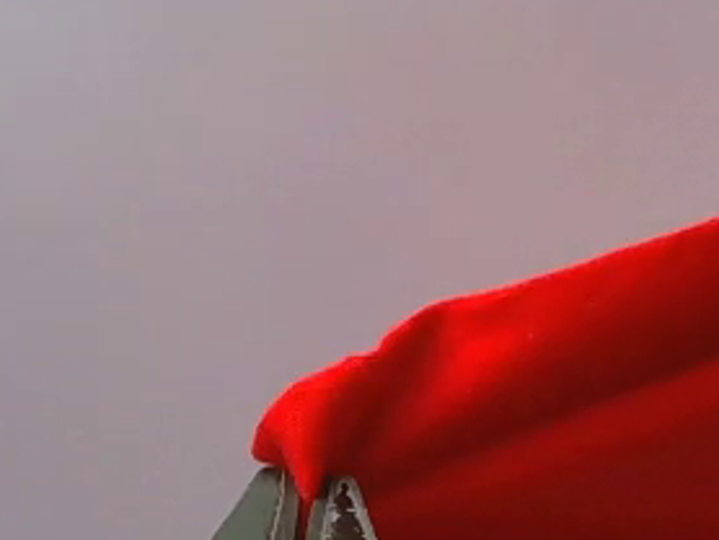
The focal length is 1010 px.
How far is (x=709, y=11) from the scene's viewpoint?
25.98 inches

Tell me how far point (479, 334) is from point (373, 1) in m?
0.51

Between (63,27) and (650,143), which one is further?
(650,143)

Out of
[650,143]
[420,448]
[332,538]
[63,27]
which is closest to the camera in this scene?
[332,538]

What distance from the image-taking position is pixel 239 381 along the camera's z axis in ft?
2.26

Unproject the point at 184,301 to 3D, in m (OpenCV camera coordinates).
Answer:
(-0.115, 0.021, 0.665)

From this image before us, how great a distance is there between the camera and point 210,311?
0.67 meters

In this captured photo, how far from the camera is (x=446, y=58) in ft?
2.12

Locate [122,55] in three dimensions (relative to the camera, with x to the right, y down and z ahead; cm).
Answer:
(-14.4, -13.0, 62.1)

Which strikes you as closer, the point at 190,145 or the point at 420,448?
the point at 420,448

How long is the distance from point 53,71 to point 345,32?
0.18 metres

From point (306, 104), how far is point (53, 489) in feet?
1.04

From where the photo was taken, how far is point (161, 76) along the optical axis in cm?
62.7

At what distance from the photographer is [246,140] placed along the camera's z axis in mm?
643

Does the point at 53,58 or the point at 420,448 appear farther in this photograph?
the point at 53,58

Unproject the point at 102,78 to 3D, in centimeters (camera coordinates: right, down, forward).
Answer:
(-15.7, -11.6, 62.3)

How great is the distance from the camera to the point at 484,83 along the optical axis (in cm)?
65.3

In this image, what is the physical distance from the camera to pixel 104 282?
0.66 m

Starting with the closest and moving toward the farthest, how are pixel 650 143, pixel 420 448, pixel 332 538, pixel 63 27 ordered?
pixel 332 538 → pixel 420 448 → pixel 63 27 → pixel 650 143

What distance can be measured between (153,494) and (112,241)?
186 mm

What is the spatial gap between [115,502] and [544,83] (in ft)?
1.34

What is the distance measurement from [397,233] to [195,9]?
0.625ft

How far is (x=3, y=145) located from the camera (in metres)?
0.63
